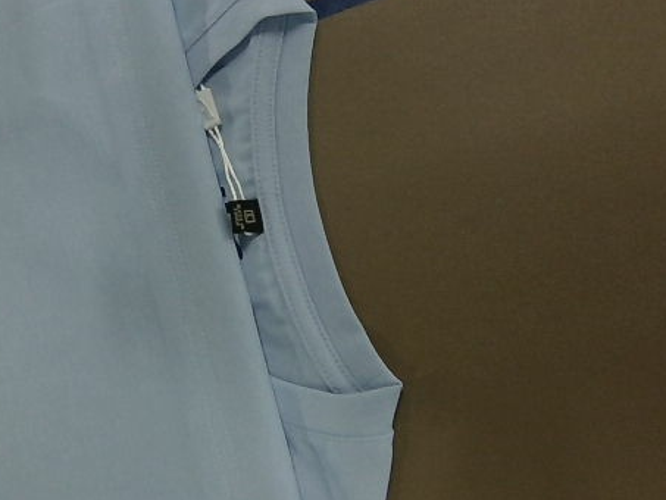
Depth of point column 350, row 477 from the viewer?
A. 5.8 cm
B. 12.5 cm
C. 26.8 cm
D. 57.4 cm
C.
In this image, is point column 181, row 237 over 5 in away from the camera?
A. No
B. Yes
B.
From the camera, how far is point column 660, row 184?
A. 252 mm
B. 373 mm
A.
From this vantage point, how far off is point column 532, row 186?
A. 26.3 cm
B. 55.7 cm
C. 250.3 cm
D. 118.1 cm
A.
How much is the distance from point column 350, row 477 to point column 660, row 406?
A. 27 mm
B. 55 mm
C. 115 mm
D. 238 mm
C.
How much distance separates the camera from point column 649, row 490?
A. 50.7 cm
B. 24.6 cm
B.
